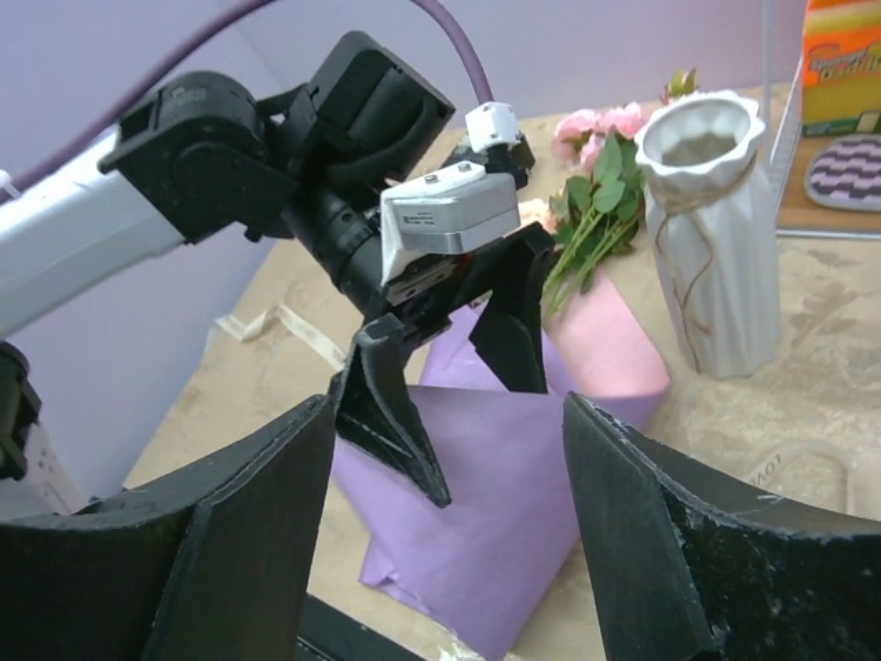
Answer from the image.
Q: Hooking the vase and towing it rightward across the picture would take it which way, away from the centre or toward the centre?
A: away from the centre
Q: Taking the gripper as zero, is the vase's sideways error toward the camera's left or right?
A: right
